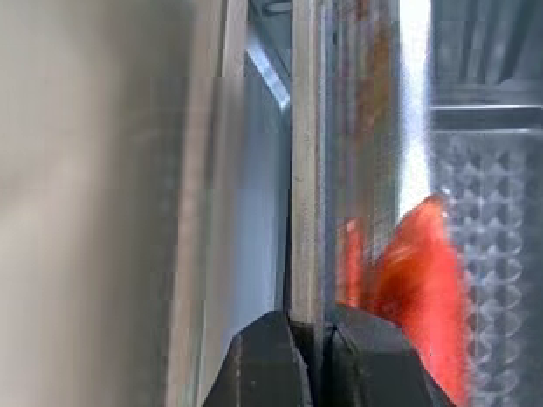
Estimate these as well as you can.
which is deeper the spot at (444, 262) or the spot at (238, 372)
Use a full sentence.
Comparing how far the spot at (444, 262) and the spot at (238, 372) are from the camera, the farther is the spot at (444, 262).
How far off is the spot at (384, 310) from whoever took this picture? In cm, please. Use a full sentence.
The distance from the camera to the spot at (384, 310) is 12.7 centimeters.
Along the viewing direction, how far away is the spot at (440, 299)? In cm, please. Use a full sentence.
From where the picture was taken, the spot at (440, 299) is about 12.7 centimeters away.
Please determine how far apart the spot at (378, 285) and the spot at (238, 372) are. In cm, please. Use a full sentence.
The 3D distance between the spot at (378, 285) and the spot at (238, 372) comes to 6.2 centimeters.
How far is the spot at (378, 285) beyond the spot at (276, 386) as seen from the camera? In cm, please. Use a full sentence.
The camera's distance to the spot at (378, 285) is greater than its distance to the spot at (276, 386) by 5.9 centimeters.
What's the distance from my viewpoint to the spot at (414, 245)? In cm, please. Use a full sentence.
The distance between the lens and the spot at (414, 245) is 13.5 centimeters.
